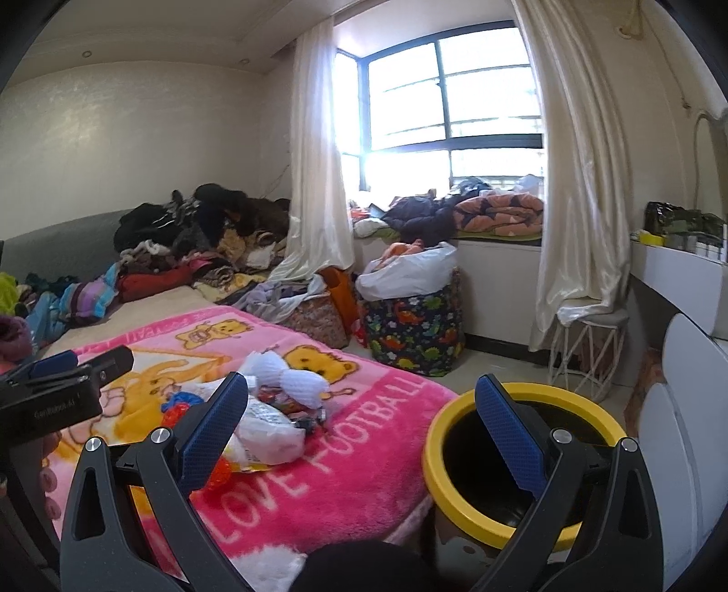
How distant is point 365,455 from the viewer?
0.297 m

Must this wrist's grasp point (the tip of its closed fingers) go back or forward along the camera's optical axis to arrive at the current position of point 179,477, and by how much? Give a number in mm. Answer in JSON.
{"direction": "back", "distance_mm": 74}

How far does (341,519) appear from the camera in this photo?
0.213m

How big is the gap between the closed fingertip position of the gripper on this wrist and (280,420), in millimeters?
208

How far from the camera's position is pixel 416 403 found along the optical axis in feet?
1.292

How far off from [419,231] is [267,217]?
3.594 feet

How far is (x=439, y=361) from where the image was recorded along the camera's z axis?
131.7 centimetres

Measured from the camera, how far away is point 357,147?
8.381 feet

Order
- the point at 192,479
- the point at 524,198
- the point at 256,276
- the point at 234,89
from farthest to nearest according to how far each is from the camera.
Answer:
1. the point at 234,89
2. the point at 256,276
3. the point at 524,198
4. the point at 192,479

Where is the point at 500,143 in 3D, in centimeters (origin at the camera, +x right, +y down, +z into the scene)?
(108.6, -121.9, 175.1)

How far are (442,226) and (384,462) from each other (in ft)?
4.587

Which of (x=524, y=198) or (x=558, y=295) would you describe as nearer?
(x=558, y=295)

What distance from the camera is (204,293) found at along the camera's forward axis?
5.078ft

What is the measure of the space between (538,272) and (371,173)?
76.72 inches

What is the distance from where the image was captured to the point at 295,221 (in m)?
1.940

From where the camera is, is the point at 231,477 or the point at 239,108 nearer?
the point at 231,477

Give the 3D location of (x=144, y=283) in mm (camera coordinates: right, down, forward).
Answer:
(-1247, -86, 1233)

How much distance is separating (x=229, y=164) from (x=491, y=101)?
2.465 m

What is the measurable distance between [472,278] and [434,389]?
119.3 centimetres

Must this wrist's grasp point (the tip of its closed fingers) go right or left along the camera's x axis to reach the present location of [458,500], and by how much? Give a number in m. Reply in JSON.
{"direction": "right", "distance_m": 0.085}

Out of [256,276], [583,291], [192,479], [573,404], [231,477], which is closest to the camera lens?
[192,479]

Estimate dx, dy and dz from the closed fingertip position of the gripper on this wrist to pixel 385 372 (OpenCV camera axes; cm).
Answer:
(4.0, 9.3, 35.1)

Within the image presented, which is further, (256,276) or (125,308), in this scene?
(256,276)

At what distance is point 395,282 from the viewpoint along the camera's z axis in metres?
1.239

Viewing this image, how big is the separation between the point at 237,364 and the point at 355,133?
271.9 cm

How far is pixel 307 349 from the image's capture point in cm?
55.7

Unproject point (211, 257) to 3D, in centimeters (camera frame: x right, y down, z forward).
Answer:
(-98.8, -26.9, 163.0)
